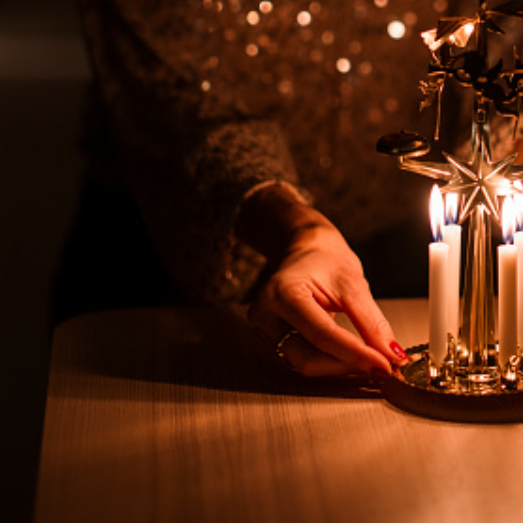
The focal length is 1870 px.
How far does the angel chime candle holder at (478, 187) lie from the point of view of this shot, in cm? 109.9cm.
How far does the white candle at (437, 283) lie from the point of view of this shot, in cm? 109.3cm.
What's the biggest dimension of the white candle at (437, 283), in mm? 105mm.
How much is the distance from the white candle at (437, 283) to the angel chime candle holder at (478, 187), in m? 0.061m.
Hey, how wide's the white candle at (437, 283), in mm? 10mm.
